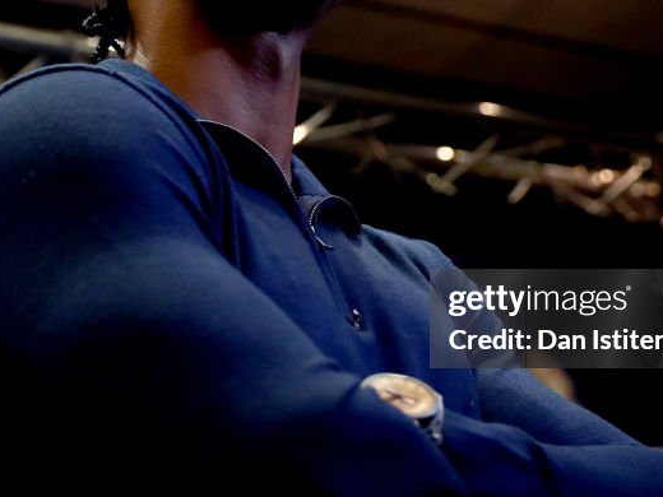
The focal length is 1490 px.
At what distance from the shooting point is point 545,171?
6.08 meters

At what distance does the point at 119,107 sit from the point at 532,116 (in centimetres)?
488

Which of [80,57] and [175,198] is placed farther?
[80,57]

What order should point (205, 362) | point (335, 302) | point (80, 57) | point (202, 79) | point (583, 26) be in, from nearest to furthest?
point (205, 362), point (335, 302), point (202, 79), point (80, 57), point (583, 26)

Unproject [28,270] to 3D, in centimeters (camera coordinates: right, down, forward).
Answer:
(-18, 1, 90)

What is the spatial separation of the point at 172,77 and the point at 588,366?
4.29 metres

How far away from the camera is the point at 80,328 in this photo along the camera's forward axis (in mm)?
860

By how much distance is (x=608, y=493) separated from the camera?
1010 mm

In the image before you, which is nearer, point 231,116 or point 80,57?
point 231,116

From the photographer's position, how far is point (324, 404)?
32.8 inches

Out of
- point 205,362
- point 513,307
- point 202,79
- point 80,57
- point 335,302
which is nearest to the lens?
point 205,362

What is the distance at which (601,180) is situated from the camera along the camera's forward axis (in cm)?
620

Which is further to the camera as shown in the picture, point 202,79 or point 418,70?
point 418,70

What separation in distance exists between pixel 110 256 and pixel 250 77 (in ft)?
1.55

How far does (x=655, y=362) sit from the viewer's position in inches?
184

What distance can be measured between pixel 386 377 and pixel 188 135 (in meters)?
0.22

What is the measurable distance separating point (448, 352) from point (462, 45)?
4788 millimetres

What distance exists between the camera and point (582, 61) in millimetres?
6046

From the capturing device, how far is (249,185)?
116 cm

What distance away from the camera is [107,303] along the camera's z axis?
86 centimetres

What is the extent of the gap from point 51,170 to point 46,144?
0.02 m

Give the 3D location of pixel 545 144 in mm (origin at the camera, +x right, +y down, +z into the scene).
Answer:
(853, -415, 5953)

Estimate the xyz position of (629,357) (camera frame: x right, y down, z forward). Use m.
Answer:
(0.89, 0.32, 4.51)
